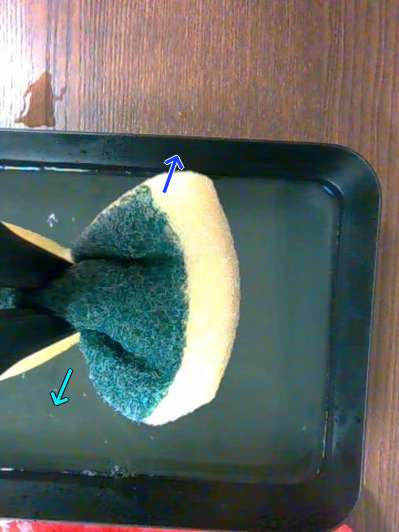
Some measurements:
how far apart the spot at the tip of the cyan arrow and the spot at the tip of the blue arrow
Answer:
About 15.4 centimetres.
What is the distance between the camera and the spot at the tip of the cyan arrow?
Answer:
Depth: 20.3 centimetres.
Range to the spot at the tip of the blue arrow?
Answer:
Somewhere near 19.2 centimetres.
